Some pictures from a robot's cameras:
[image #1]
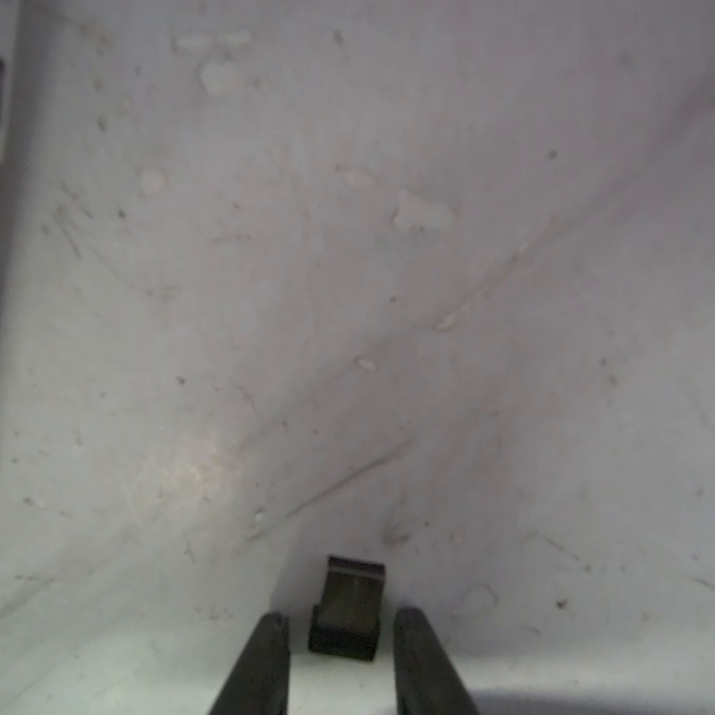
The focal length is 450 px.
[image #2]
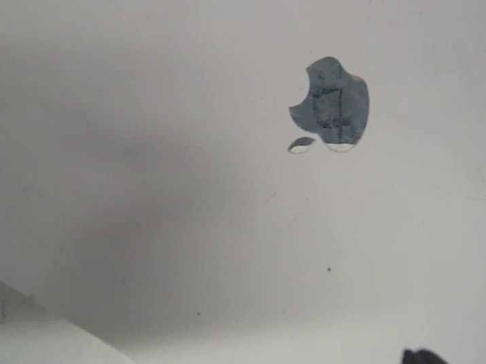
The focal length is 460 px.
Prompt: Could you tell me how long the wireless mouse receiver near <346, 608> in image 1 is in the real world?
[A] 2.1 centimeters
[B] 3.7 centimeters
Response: A

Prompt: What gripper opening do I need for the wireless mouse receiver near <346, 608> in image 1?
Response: 1.3 centimeters

